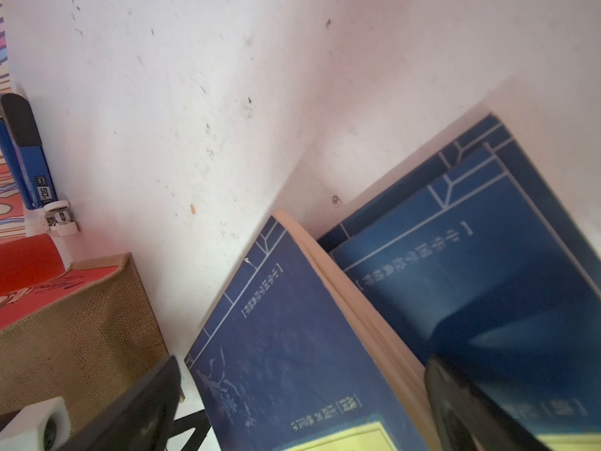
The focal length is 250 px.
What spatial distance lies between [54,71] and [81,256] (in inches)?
10.34

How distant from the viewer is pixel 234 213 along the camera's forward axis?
0.572 feet

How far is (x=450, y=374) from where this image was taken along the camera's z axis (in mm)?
80

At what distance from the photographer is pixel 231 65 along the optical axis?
5.61 inches

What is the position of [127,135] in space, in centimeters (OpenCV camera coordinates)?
(-15.6, -7.5, 22.9)

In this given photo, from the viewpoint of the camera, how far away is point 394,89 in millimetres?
101

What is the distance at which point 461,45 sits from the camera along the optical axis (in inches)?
3.38

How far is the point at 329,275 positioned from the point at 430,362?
0.156 feet

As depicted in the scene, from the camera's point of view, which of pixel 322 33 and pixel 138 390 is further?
pixel 322 33

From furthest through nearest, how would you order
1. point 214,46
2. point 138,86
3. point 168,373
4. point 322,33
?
point 138,86 → point 214,46 → point 322,33 → point 168,373

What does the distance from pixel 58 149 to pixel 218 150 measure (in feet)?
1.095

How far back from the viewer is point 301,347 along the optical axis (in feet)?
0.406

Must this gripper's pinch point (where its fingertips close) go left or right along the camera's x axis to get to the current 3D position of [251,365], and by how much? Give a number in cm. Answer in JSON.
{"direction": "left", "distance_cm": 3.2}

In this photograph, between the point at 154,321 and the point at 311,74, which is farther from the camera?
the point at 154,321

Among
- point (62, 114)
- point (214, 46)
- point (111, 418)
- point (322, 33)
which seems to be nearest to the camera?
point (111, 418)

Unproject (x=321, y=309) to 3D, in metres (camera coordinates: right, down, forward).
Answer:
(0.009, 0.035, 0.112)

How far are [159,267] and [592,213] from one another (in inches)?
12.27

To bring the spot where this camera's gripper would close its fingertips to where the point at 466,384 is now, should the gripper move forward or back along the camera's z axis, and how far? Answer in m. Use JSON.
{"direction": "back", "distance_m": 0.021}

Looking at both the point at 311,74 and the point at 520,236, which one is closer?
the point at 520,236

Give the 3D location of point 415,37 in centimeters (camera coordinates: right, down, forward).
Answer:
(4.2, -6.5, 9.2)

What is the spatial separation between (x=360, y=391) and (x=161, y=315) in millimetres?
277

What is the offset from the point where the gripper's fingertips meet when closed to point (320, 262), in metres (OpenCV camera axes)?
(0.007, -0.035, 0.018)

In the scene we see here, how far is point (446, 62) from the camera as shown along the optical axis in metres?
0.090

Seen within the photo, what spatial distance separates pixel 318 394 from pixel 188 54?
19.7 cm

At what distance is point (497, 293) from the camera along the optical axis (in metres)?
0.083

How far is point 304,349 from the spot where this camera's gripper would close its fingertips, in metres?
0.028

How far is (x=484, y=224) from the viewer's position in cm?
8.1
